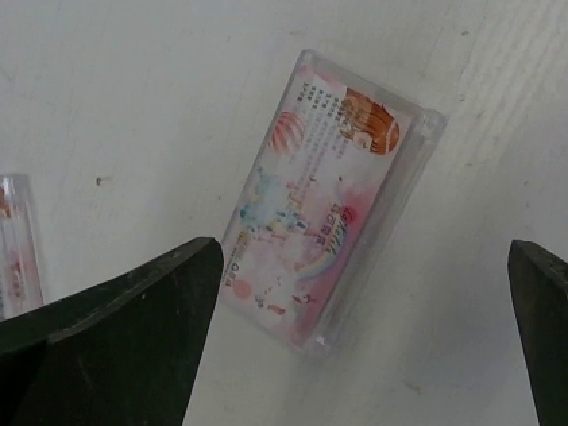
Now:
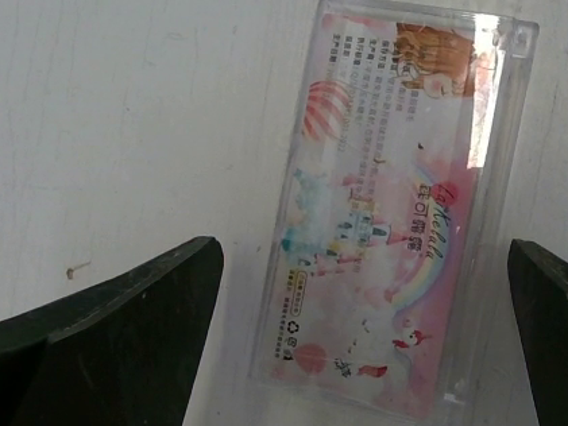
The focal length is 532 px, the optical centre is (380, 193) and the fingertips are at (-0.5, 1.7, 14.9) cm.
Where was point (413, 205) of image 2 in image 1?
[326, 215]
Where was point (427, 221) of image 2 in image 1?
[331, 228]
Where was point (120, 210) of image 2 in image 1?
[138, 151]
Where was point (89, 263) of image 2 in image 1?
[112, 178]
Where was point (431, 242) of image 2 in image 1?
[330, 242]
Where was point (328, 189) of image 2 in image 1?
[276, 186]
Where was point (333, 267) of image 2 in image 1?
[268, 238]
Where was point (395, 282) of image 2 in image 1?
[303, 260]
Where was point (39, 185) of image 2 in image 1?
[86, 116]
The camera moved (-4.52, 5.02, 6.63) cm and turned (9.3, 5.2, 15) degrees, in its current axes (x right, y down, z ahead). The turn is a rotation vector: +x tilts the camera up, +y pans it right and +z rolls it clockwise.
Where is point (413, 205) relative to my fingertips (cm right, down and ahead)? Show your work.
In image 1: (326, 215)
Lens distortion: small
Without the rotation = (326, 215) rotated by (-9.3, -5.2, -15) degrees = (295, 323)
Parallax in x = 295 − 413 = -118 px
Pixels from centre = 295 − 380 = -85 px
Depth = (focal length × move right − pixels from centre × move ahead) ÷ parallax = (532 × (-4.52) − (-85) × 6.63) ÷ (-118) = (-2404.64 − (-563.55)) ÷ (-118) = -1841.09 ÷ (-118) = 15.6 cm
Right of the camera = (x − centre x) × depth ÷ focal length = (413 − 380) × 15.6 ÷ 532 = 1.0 cm
Down from the camera = (y − centre y) × depth ÷ focal length = (205 − 193) × 15.6 ÷ 532 = 0.4 cm
From the fingertips = (right, down, depth) − fingertips = (1.0, 0.4, 15.6) − (-0.5, 1.7, 14.9) = (1.5, -1.3, 0.7) cm
Would closing now pinch that exact spot? maybe
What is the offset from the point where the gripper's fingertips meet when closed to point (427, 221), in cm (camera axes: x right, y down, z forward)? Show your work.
In image 1: (331, 228)
Lens distortion: small
Without the rotation = (331, 228) rotated by (-9.3, -5.2, -15) degrees = (303, 335)
Parallax in x = 303 − 427 = -124 px
Pixels from centre = 303 − 380 = -77 px
Depth = (focal length × move right − pixels from centre × move ahead) ÷ parallax = (532 × (-4.52) − (-77) × 6.63) ÷ (-124) = (-2404.64 − (-510.51)) ÷ (-124) = -1894.13 ÷ (-124) = 15.3 cm
Right of the camera = (x − centre x) × depth ÷ focal length = (427 − 380) × 15.3 ÷ 532 = 1.4 cm
Down from the camera = (y − centre y) × depth ÷ focal length = (221 − 193) × 15.3 ÷ 532 = 0.8 cm
From the fingertips = (right, down, depth) − fingertips = (1.4, 0.8, 15.3) − (-0.5, 1.7, 14.9) = (1.9, -0.9, 0.4) cm
Would closing now pinch that exact spot? maybe
